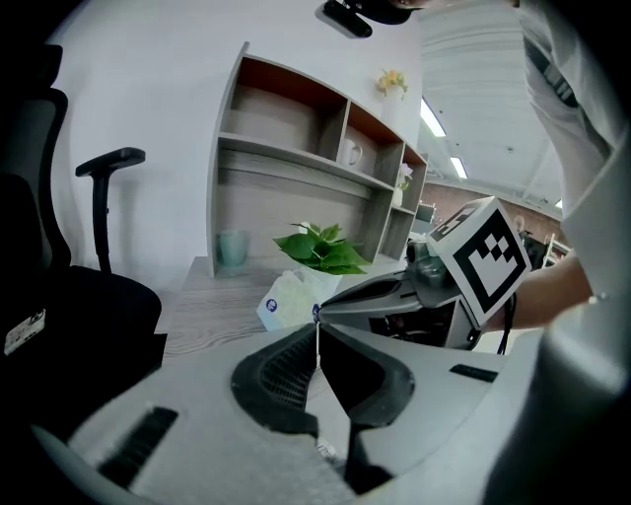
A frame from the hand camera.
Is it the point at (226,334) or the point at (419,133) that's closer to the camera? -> The point at (226,334)
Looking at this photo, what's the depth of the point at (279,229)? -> 508 mm
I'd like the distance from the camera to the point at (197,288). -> 286 mm
